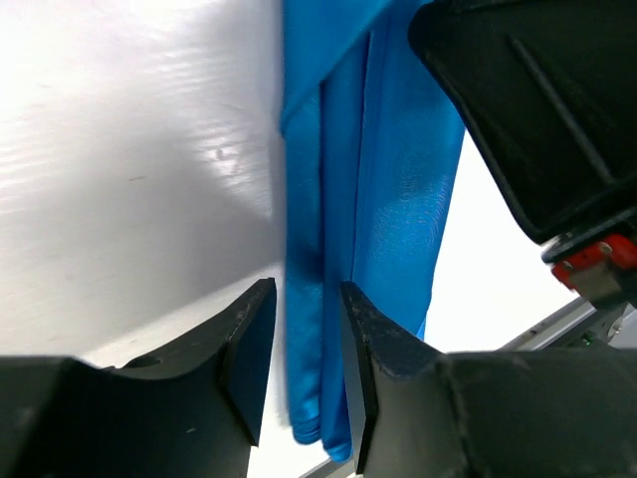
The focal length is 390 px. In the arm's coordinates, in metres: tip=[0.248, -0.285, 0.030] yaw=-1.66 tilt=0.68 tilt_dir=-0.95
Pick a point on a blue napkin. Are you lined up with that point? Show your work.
Blue napkin: pixel (372, 131)
Spot straight below the gripper: (285, 267)
Gap right in the image ~ 0.033 m
Gap up in the image ~ 0.053 m
Image right, in the arm's axes = (cos(yaw), sin(yaw)) = (cos(-1.66), sin(-1.66)) = (-0.089, -0.996)
Image up, in the arm's axes = (-sin(yaw), cos(yaw)) = (0.996, -0.089)
Move = gap right * image right + gap up * image up = 0.033 * (-0.089, -0.996) + 0.053 * (0.996, -0.089) = (0.050, -0.038) m
Target = tip + move = (0.248, -0.285) + (0.050, -0.038) = (0.298, -0.323) m
Distance to move = sqrt(0.050**2 + (-0.038)**2) = 0.063 m
Lined up (within 0.02 m)? 0.063 >= 0.02, so no
